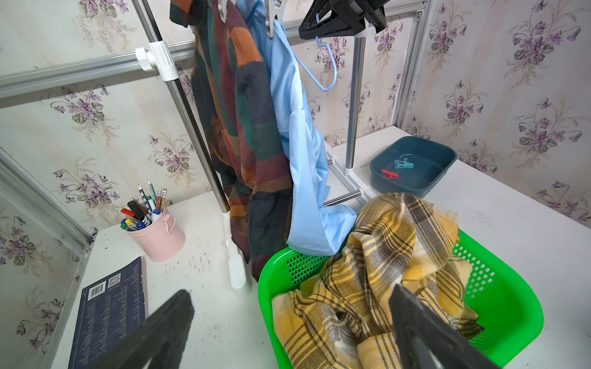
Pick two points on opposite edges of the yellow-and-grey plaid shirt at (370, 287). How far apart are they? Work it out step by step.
Actual span ≈ 33.0 cm
Edges: (273, 318), (464, 259)
Span in pixels = sqrt((464 - 273)^2 + (318 - 259)^2) = 200 px
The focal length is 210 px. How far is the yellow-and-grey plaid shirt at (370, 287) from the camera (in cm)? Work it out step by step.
Depth = focal length * actual span / span in pixels = 210 * 33.0 / 200 = 34.6 cm
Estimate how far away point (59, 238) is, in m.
0.556
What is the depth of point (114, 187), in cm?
58.8
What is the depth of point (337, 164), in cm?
65.9
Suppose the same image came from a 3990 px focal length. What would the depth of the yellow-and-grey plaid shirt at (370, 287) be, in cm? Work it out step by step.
Depth = focal length * actual span / span in pixels = 3990 * 33.0 / 200 = 658.4 cm
